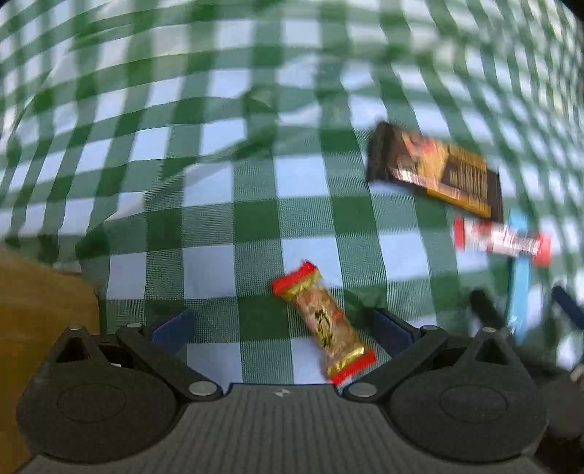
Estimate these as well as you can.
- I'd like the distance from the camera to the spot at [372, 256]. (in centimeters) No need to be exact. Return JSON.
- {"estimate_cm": 16}
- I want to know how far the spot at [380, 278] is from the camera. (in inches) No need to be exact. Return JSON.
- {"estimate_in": 6}
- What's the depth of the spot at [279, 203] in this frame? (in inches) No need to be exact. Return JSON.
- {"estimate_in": 6}
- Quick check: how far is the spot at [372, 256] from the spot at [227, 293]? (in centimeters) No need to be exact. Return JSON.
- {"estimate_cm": 9}
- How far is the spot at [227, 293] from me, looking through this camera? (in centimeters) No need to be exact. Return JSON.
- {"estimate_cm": 15}
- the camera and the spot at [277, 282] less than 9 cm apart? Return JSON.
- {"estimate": false}
